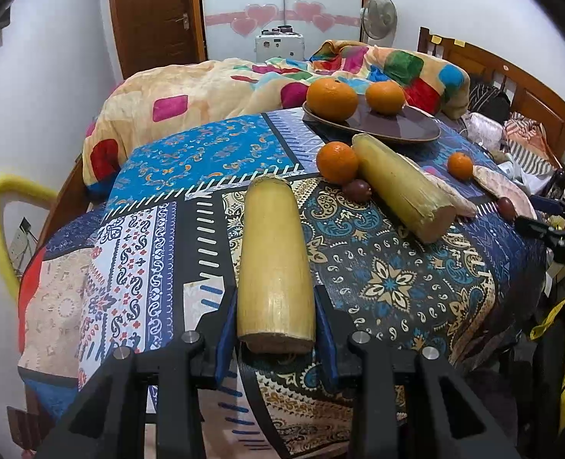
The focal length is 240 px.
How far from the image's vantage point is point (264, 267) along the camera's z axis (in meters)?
0.109

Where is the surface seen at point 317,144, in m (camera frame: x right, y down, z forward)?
(0.039, -0.096, 0.252)

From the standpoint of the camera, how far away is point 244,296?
103 millimetres

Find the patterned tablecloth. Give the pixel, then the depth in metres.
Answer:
(391, 276), 0.133 metres

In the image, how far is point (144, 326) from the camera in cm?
11.5

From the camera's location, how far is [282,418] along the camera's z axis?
88 mm

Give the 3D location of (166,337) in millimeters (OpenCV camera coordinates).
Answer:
(-65, 60, 111)

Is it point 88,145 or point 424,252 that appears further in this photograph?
point 88,145

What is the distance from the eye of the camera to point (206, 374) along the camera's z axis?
0.204 feet

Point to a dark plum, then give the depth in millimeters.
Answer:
(357, 188), 178 millimeters

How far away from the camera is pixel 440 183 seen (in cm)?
16.0

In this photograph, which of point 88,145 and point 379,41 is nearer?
point 88,145

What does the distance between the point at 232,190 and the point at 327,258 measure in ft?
0.337

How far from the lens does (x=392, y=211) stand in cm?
16.4

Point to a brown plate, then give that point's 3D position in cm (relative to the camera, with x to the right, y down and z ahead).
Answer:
(403, 129), at (17.1, -14.2, 28.2)

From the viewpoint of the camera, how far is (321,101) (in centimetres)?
25.7

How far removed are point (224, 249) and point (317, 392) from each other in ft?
0.347

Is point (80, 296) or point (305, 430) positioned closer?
point (305, 430)

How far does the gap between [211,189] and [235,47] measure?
6.727 feet

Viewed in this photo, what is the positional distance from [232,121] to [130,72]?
2.643 m
